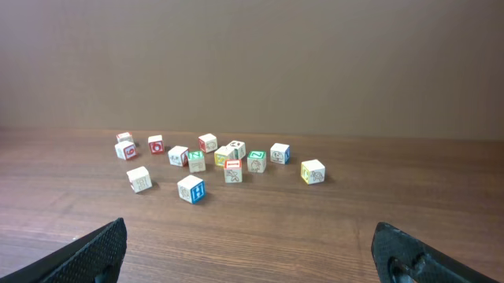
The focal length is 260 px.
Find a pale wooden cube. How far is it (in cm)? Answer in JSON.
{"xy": [138, 177], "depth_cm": 43.6}
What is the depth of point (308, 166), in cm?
44.1
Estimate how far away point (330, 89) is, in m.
0.568
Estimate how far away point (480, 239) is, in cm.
31.8
